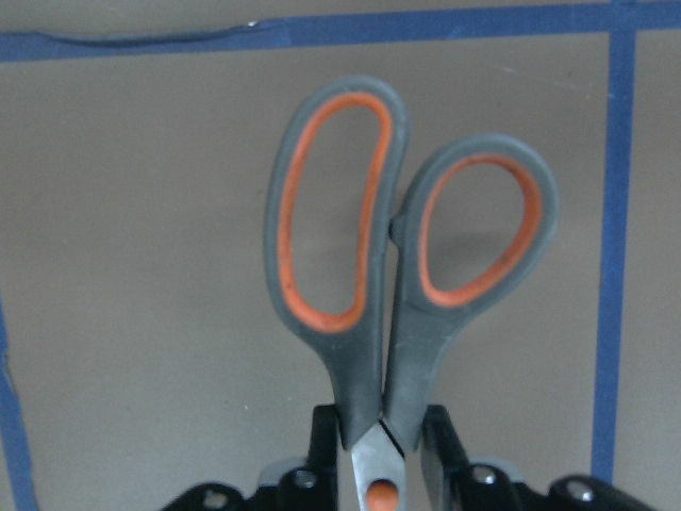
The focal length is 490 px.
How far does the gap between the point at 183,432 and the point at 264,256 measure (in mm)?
80

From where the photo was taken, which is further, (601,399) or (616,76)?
(601,399)

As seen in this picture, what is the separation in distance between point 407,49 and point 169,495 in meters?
0.197

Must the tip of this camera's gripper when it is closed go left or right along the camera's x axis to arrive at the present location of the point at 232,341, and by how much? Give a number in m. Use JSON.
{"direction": "left", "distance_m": 0.054}

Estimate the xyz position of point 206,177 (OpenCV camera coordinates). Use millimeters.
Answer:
(-49, -29, 180)

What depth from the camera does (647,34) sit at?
178 millimetres

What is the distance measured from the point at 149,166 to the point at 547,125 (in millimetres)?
146

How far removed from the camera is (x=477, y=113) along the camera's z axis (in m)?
0.180

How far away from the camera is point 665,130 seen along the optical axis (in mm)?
185

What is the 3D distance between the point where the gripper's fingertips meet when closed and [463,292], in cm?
5.6

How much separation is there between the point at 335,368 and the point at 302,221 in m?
0.060

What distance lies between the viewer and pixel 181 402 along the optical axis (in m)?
0.195

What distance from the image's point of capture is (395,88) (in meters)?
0.177

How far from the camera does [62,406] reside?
193mm

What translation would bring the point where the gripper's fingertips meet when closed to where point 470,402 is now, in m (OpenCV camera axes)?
(0.040, 0.001, 0.040)

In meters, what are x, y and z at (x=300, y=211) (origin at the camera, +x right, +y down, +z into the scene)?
(-0.015, -0.017, 0.183)

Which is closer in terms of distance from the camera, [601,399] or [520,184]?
[520,184]

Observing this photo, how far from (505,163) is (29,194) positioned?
171 millimetres

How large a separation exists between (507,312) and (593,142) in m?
0.072

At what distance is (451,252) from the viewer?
7.44 inches

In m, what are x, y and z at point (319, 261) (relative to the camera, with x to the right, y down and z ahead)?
(-0.008, 0.002, 0.187)

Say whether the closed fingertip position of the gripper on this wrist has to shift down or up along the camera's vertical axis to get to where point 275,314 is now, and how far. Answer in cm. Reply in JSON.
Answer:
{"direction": "up", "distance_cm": 3.6}

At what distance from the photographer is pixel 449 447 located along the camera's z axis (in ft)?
0.426

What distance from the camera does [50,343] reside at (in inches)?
7.39
